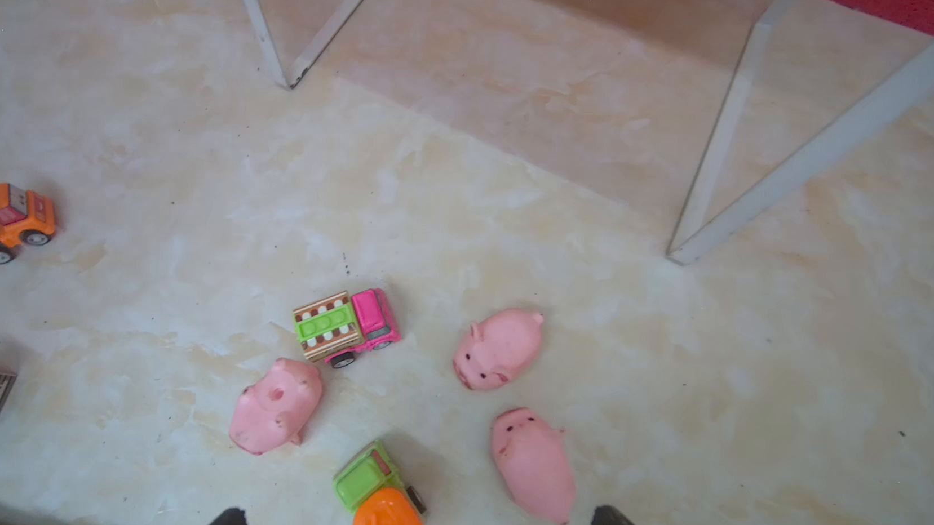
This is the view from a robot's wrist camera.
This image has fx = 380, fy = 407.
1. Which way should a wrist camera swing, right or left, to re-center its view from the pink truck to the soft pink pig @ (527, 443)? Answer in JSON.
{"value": "right"}
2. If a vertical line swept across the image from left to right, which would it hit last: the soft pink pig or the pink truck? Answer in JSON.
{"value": "the soft pink pig"}
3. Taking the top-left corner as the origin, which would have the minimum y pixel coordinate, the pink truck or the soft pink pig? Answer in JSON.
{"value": "the pink truck"}
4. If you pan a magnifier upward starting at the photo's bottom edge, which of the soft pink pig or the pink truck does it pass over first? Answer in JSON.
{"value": "the soft pink pig"}
